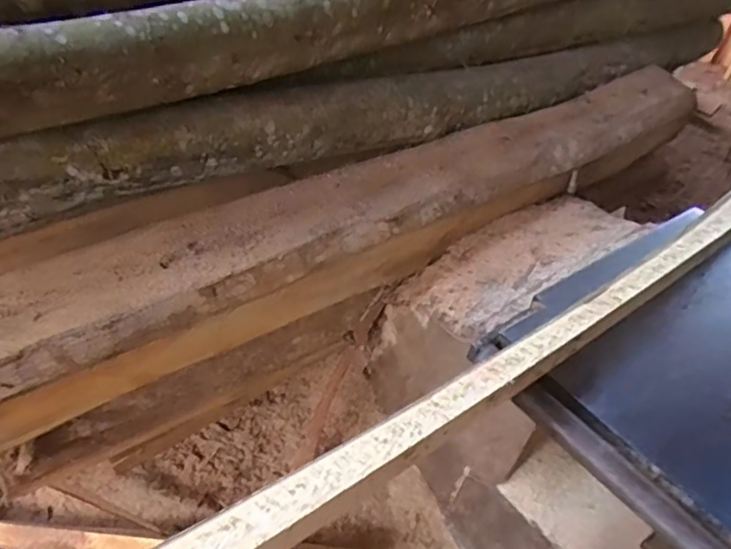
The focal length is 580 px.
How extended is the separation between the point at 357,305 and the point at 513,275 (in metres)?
0.336

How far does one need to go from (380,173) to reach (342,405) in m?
0.570

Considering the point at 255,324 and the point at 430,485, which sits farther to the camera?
the point at 430,485

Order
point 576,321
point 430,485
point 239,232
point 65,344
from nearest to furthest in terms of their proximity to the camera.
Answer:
point 65,344 → point 576,321 → point 239,232 → point 430,485

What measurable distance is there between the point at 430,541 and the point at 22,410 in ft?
3.130

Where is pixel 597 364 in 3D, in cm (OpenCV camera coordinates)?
(36.5, 14.2, 94.9)

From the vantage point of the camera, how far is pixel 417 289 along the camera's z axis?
4.070 feet

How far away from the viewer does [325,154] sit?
1.228 meters

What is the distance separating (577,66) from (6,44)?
1.389 meters

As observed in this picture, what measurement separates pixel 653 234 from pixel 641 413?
0.451 meters

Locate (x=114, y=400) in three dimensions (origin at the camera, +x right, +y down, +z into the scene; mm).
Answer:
(-432, 216, 976)

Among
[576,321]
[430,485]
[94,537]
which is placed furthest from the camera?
[430,485]

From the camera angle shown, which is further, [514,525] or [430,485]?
[430,485]

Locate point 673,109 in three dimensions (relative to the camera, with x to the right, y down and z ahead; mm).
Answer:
(845, -452, 1682)

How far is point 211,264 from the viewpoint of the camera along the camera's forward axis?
38.65 inches

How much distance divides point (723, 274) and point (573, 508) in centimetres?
52.0

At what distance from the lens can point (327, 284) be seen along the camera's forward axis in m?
1.135

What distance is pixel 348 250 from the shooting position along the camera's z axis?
1.097 m

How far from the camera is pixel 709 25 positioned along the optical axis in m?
1.926

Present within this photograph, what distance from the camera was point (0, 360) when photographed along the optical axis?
788mm

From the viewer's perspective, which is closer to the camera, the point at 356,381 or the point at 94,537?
the point at 94,537

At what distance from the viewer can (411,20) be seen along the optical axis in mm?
1217

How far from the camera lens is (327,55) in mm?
1147
